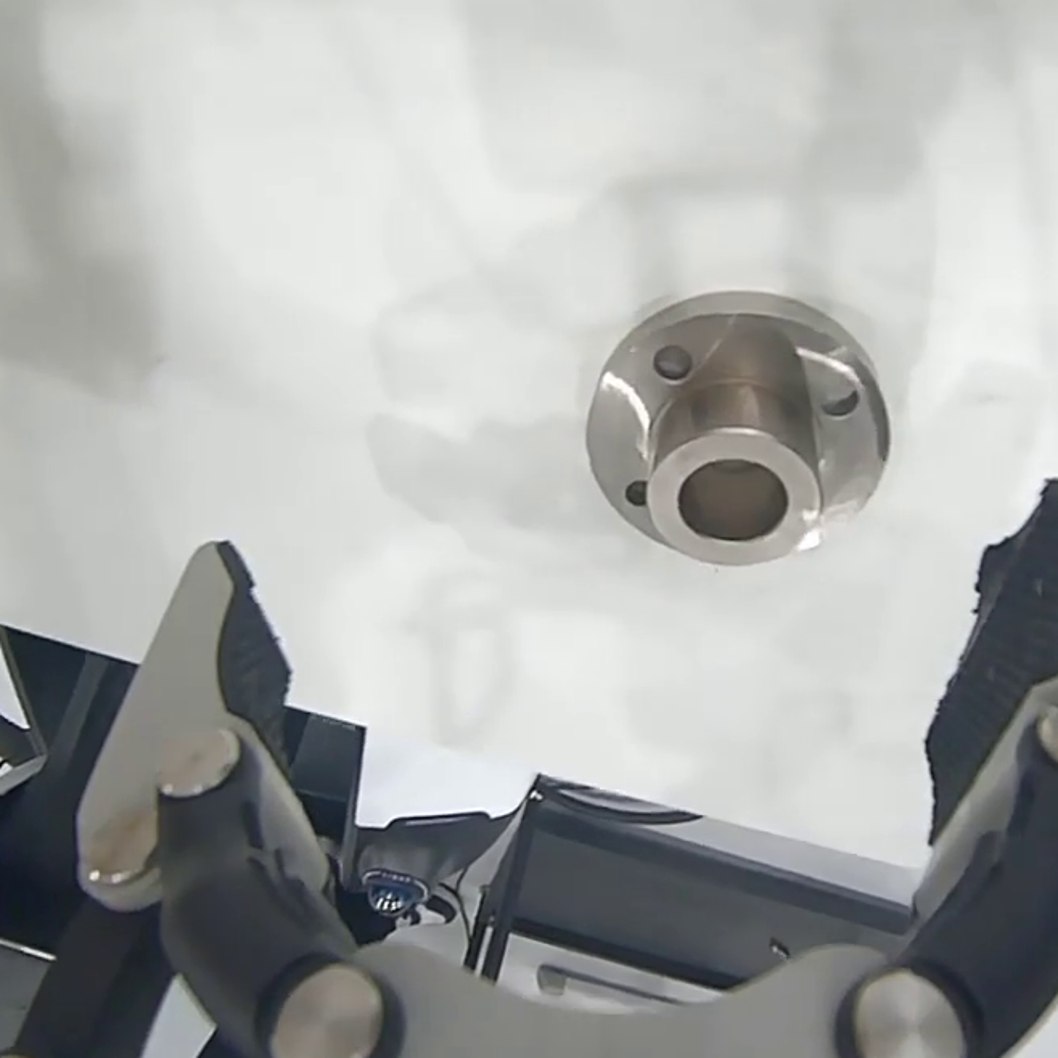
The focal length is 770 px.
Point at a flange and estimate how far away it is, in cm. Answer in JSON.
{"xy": [742, 446], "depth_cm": 12.5}
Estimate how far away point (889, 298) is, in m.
0.129
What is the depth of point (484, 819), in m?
0.729
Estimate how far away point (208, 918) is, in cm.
6.5
